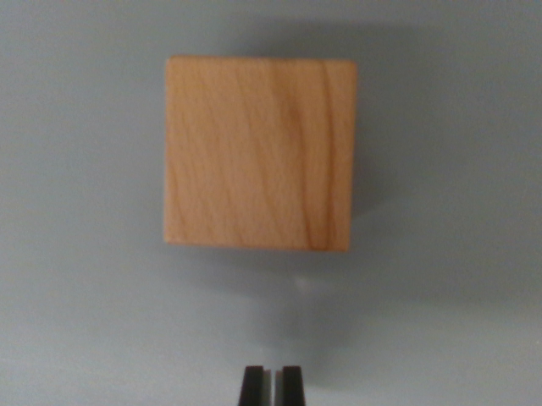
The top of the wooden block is 0.042 m above the table.
